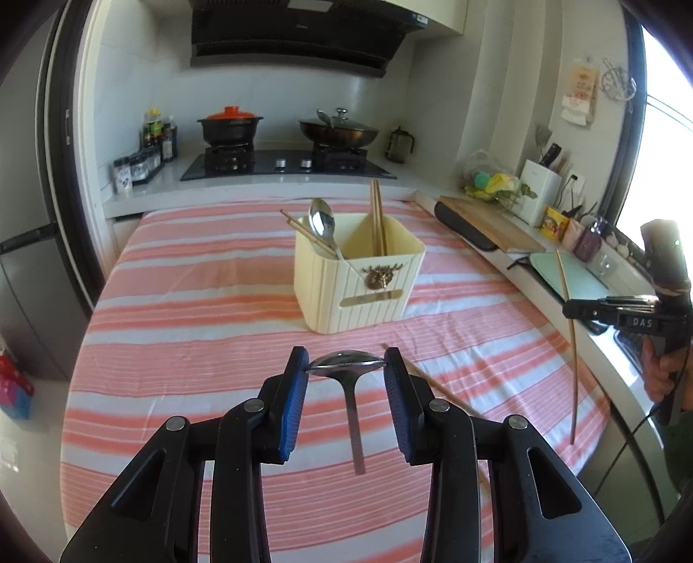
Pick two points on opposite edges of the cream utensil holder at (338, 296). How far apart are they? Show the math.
Physical span ≈ 18.1 cm
Edge pixels: (359, 213), (359, 327)
Span in pixels = 327 − 213 = 114 px
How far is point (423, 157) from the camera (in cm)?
111.8
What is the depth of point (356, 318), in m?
0.377
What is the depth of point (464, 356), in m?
0.376
